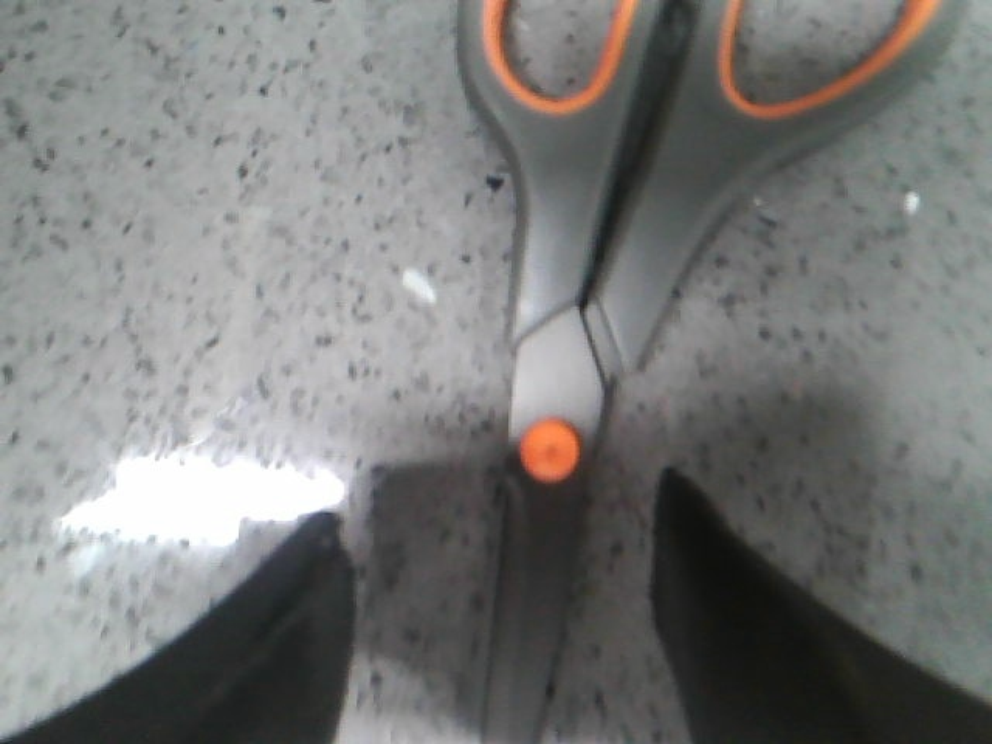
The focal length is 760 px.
Operator: In the image from the wrist camera, what shift lines the gripper up on the scissors?
Robot: 2.0 cm to the right, 5.5 cm up.
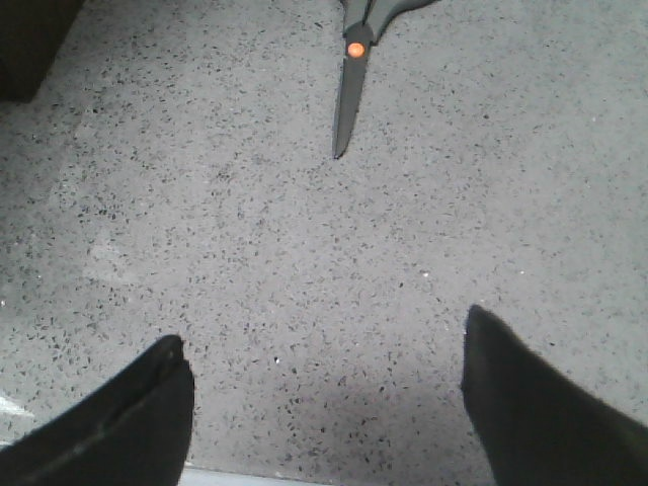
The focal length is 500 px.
Operator: In the image from the wrist camera, what shift lines the gripper up on the scissors?
Robot: 2.6 cm to the right, 8.7 cm up.
